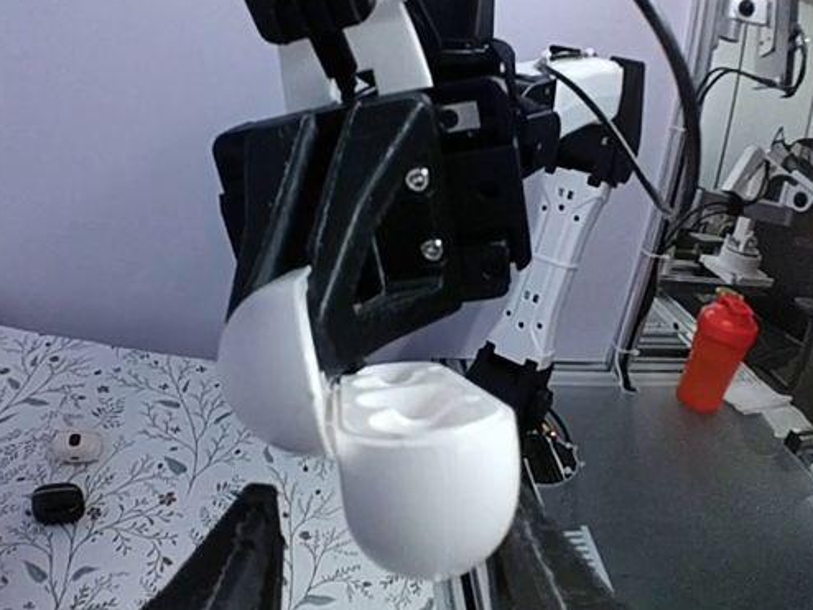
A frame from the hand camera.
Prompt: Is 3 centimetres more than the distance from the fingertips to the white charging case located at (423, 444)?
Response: No.

